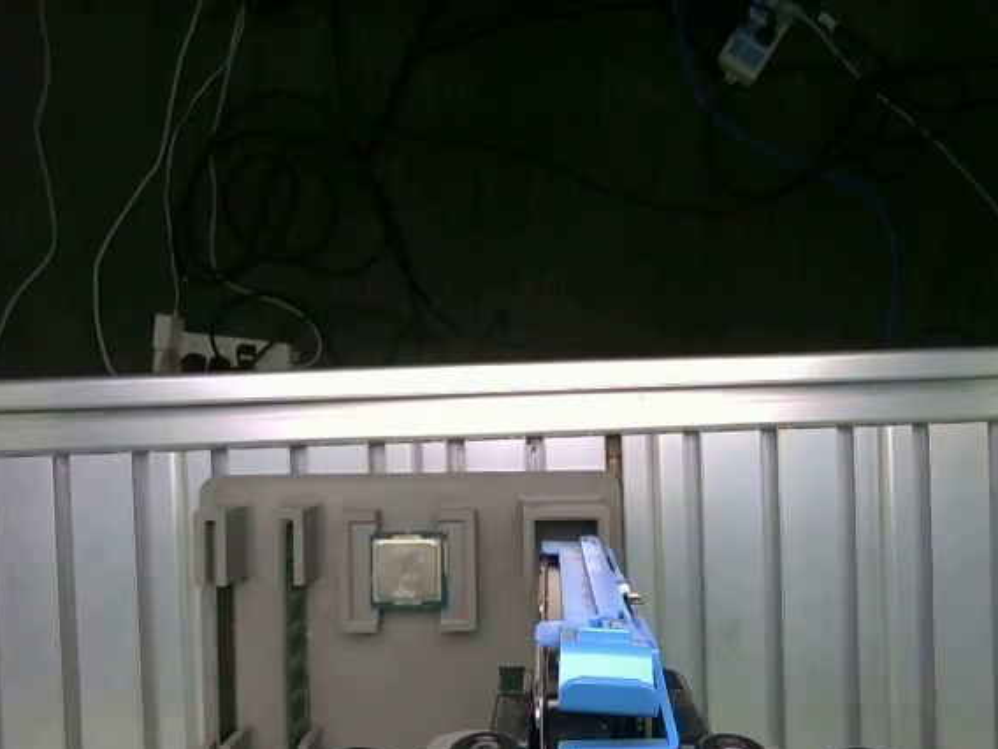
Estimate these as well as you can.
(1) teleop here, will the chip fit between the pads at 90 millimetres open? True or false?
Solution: true
